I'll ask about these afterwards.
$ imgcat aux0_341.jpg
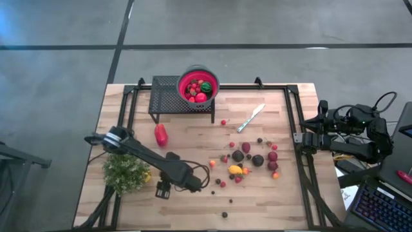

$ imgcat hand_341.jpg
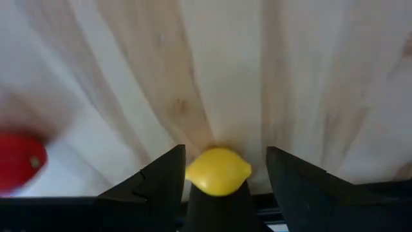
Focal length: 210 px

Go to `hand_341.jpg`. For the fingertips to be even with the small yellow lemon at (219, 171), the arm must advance 5.9 cm.
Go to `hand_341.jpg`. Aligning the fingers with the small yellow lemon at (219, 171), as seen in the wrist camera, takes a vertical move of 5.1 cm down.
